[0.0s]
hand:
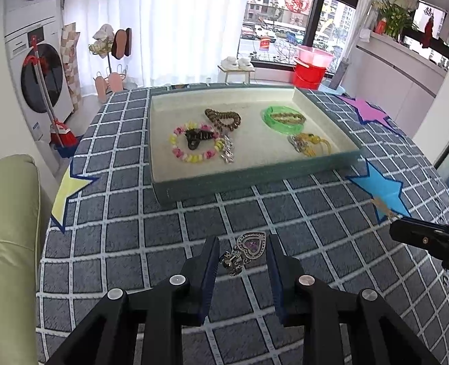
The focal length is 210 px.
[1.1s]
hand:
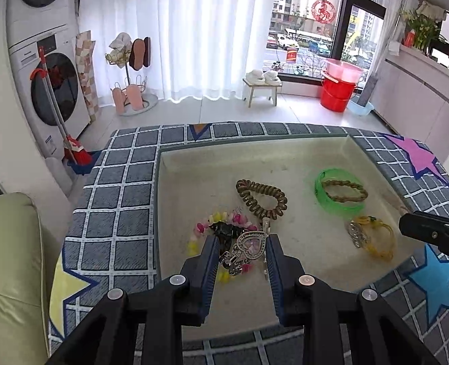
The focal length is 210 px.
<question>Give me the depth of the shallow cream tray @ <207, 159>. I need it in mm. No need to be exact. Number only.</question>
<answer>264</answer>
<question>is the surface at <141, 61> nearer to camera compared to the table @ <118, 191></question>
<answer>No</answer>
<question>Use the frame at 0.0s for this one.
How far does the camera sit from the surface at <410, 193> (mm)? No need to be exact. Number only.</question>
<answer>253</answer>
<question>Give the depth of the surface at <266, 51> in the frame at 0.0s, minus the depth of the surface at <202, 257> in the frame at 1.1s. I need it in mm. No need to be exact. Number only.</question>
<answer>1630</answer>
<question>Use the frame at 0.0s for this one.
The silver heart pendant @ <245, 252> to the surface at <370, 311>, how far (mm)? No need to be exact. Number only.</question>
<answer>84</answer>
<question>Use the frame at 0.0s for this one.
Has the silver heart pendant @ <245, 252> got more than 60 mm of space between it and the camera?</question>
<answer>Yes</answer>
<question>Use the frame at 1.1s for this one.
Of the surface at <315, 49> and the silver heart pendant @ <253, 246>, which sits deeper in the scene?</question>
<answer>surface at <315, 49></answer>
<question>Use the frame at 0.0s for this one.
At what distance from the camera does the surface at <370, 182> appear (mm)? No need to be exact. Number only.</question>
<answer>261</answer>
